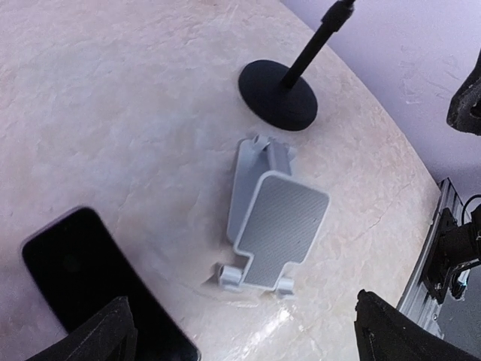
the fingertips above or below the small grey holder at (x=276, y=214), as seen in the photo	below
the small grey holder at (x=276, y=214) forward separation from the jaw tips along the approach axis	10 cm
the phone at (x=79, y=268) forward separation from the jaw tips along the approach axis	5 cm
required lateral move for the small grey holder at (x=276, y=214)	right
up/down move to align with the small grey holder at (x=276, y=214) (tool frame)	down by 2 cm
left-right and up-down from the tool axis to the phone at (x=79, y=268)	left by 12 cm and down by 4 cm
